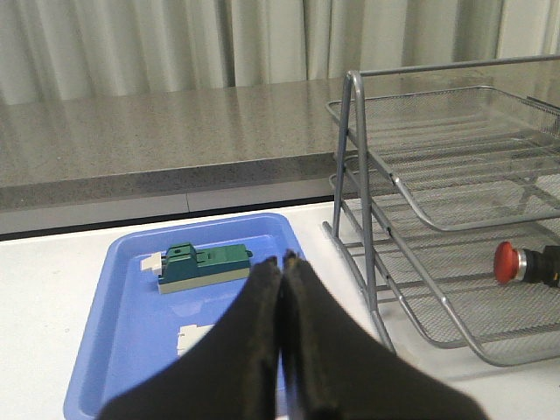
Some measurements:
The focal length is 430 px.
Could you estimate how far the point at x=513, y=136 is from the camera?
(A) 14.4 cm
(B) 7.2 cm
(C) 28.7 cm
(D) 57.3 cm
D
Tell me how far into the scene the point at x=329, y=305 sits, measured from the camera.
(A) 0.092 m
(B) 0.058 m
A
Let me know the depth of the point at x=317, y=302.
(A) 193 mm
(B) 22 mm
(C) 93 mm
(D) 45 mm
C
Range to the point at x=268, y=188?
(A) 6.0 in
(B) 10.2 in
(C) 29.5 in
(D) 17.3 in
C
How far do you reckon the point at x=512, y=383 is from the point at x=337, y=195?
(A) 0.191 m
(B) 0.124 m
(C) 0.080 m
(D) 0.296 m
D
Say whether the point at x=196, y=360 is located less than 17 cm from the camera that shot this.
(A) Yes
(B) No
A
